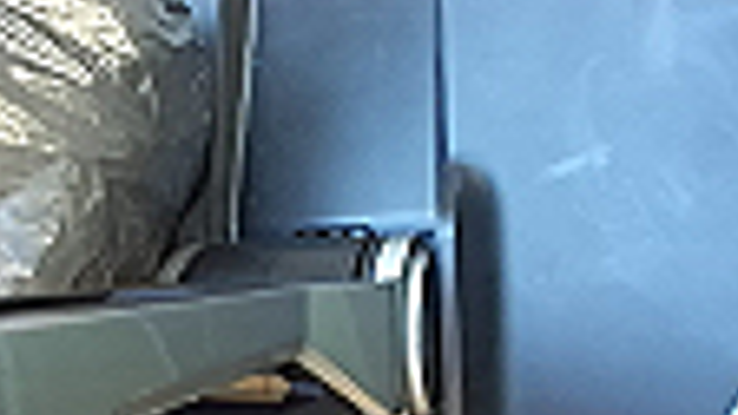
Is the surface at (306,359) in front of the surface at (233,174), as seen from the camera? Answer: yes
